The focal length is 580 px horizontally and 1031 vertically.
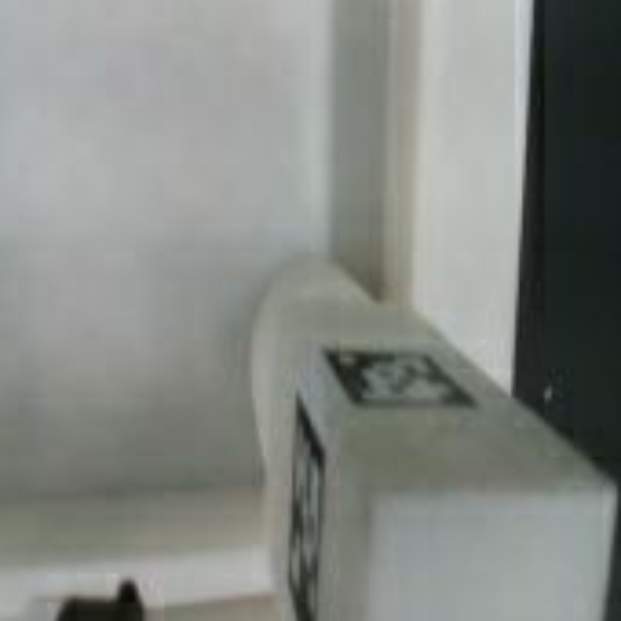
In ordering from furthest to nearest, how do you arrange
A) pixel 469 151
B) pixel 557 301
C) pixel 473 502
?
pixel 557 301 > pixel 469 151 > pixel 473 502

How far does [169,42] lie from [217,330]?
4.1cm

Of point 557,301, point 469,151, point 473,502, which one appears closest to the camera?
point 473,502

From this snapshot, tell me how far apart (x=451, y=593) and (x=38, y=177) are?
0.12 m

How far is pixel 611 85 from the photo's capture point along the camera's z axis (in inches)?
6.49

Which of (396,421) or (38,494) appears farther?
(38,494)

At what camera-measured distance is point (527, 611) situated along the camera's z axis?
0.218ft

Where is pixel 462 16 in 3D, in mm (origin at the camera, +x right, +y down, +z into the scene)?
(34, -37, 129)

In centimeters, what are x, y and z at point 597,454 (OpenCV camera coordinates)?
(9.0, 2.5, 17.5)

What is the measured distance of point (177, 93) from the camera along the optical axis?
144 millimetres

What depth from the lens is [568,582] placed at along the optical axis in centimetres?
6.7

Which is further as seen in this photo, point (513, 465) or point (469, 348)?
point (469, 348)

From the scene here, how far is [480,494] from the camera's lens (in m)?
0.06

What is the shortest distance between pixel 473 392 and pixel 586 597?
0.95 inches

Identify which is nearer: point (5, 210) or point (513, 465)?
point (513, 465)

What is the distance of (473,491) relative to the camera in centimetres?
6.4

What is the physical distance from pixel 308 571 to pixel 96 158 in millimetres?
86

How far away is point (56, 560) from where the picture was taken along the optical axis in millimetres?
121

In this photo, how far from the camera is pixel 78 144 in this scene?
0.464 ft

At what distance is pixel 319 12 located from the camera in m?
0.15

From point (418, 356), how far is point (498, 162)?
0.163 feet

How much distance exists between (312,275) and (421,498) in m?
0.09

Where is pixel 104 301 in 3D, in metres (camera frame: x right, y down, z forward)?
(-0.050, -0.001, 0.145)
